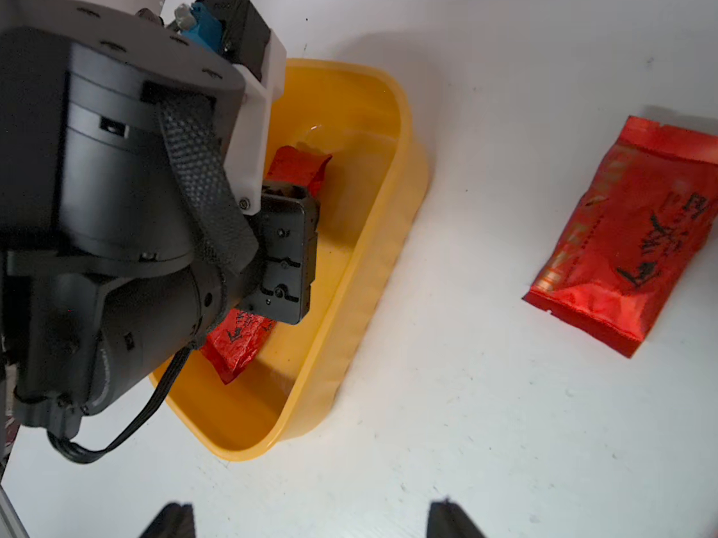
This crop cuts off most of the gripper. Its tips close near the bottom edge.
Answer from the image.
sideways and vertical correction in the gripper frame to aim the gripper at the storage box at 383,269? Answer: Shift 4.9 cm right and 3.4 cm down.
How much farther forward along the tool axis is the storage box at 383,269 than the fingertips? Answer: That'd be 19.5 cm.
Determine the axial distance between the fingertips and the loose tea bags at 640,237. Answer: Looks like 13.2 cm.
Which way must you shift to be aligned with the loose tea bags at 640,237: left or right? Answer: I'm going with right.
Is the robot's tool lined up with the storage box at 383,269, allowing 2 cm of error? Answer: no
